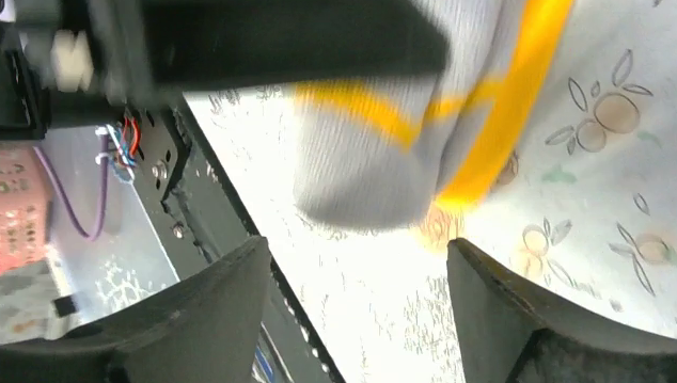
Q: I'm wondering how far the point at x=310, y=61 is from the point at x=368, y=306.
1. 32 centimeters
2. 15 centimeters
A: 2.
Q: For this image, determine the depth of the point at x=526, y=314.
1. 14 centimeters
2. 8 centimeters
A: 2.
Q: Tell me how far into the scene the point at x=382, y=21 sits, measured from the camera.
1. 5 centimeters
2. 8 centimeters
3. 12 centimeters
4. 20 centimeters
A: 3.
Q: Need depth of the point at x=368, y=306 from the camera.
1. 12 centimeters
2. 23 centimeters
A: 2.
